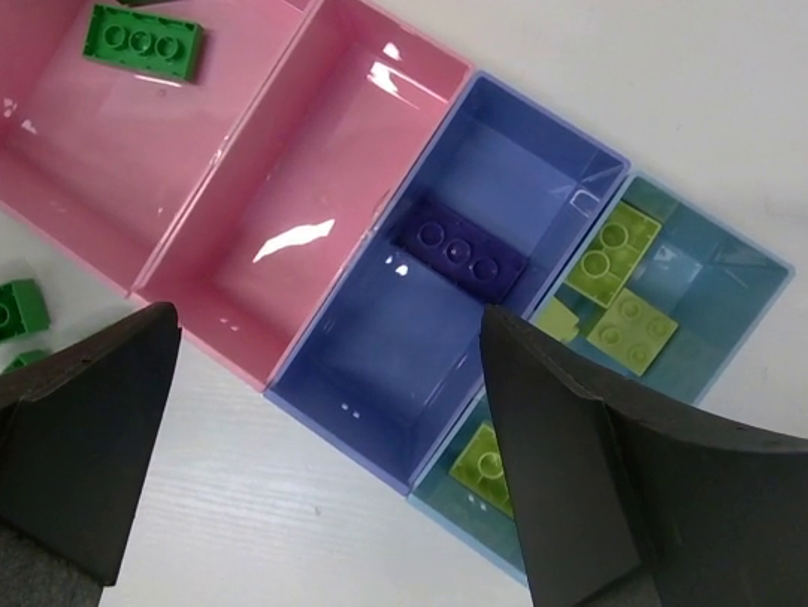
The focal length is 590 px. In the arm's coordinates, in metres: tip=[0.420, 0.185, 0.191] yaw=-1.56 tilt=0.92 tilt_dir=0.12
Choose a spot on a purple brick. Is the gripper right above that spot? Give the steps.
Purple brick: pixel (460, 253)
Where the gripper would land: (388, 293)
Gap right in the picture: about 0.039 m
Gap up in the picture: about 0.022 m
Picture right, in the arm's axes = (cos(yaw), sin(yaw)) = (cos(-1.56), sin(-1.56)) = (0.011, -1.000)
Picture up, in the arm's axes = (-sin(yaw), cos(yaw)) = (1.000, 0.011)
Move = gap right * picture right + gap up * picture up = 0.039 * (0.011, -1.000) + 0.022 * (1.000, 0.011) = (0.022, -0.039) m
New position = tip + move = (0.420, 0.185) + (0.022, -0.039) = (0.442, 0.146) m
Length of the move = sqrt(0.022^2 + (-0.039)^2) = 0.045 m
Lined up (within 0.02 m)? 0.045 >= 0.02, so no
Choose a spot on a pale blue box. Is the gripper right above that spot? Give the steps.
Pale blue box: pixel (693, 263)
Where the gripper would land: (388, 293)
Gap right in the picture: about 0.155 m
Gap up in the picture: about 0.016 m
Picture right, in the arm's axes = (cos(yaw), sin(yaw)) = (cos(-1.56), sin(-1.56)) = (0.011, -1.000)
Picture up, in the arm's axes = (-sin(yaw), cos(yaw)) = (1.000, 0.011)
Move = gap right * picture right + gap up * picture up = 0.155 * (0.011, -1.000) + 0.016 * (1.000, 0.011) = (0.018, -0.155) m
New position = tip + move = (0.420, 0.185) + (0.018, -0.155) = (0.438, 0.030) m
Length of the move = sqrt(0.018^2 + (-0.155)^2) = 0.156 m
Lined up (within 0.02 m)? 0.156 >= 0.02, so no
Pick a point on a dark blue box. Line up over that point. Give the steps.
Dark blue box: pixel (514, 174)
Where the gripper would land: (388, 293)
Gap right in the picture: about 0.068 m
Gap up in the picture: about 0.063 m
Picture right, in the arm's axes = (cos(yaw), sin(yaw)) = (cos(-1.56), sin(-1.56)) = (0.011, -1.000)
Picture up, in the arm's axes = (-sin(yaw), cos(yaw)) = (1.000, 0.011)
Move = gap right * picture right + gap up * picture up = 0.068 * (0.011, -1.000) + 0.063 * (1.000, 0.011) = (0.064, -0.067) m
New position = tip + move = (0.420, 0.185) + (0.064, -0.067) = (0.484, 0.118) m
Length of the move = sqrt(0.064^2 + (-0.067)^2) = 0.093 m
Already lined up (within 0.02 m)? 0.093 >= 0.02, so no
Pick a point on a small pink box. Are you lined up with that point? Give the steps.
Small pink box: pixel (336, 142)
Where the gripper would land: (388, 293)
Gap right in the picture: about -0.027 m
Gap up in the picture: about 0.082 m
Picture right, in the arm's axes = (cos(yaw), sin(yaw)) = (cos(-1.56), sin(-1.56)) = (0.011, -1.000)
Picture up, in the arm's axes = (-sin(yaw), cos(yaw)) = (1.000, 0.011)
Move = gap right * picture right + gap up * picture up = -0.027 * (0.011, -1.000) + 0.082 * (1.000, 0.011) = (0.082, 0.028) m
New position = tip + move = (0.420, 0.185) + (0.082, 0.028) = (0.502, 0.213) m
Length of the move = sqrt(0.082^2 + 0.028^2) = 0.087 m
Lined up (within 0.02 m)? 0.087 >= 0.02, so no
